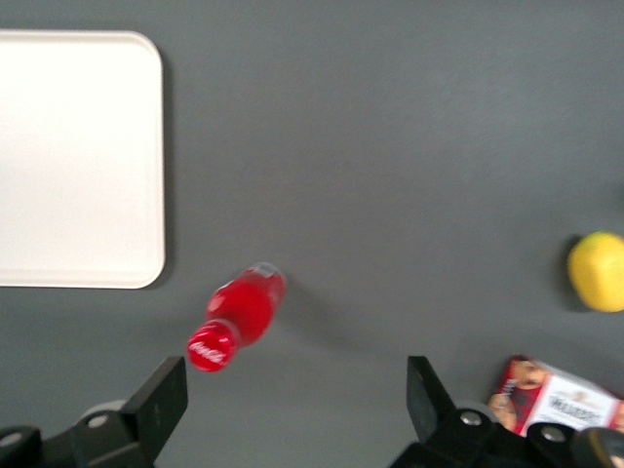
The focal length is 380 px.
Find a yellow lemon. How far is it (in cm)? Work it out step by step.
Location: (597, 258)
Endpoints: (595, 232), (595, 309)
Apparent span = 309 - 232 = 77 px
Physical span: about 7.9 cm
Distance = focal length * physical span / apparent span = 380 * 7.9 / 77 = 39.0 cm
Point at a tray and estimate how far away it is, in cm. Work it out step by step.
Location: (83, 216)
Endpoints: (82, 31), (82, 287)
Apparent span = 287 - 31 = 256 px
Physical span: about 27.2 cm
Distance = focal length * physical span / apparent span = 380 * 27.2 / 256 = 40.4 cm
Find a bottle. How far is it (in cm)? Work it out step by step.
Location: (241, 307)
Endpoints: (213, 294), (257, 338)
Apparent span = sqrt((257 - 213)^2 + (338 - 294)^2) = 62 px
Physical span: about 4.9 cm
Distance = focal length * physical span / apparent span = 380 * 4.9 / 62 = 30.0 cm
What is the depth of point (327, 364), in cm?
42.6
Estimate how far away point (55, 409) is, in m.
0.43
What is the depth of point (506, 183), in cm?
40.4
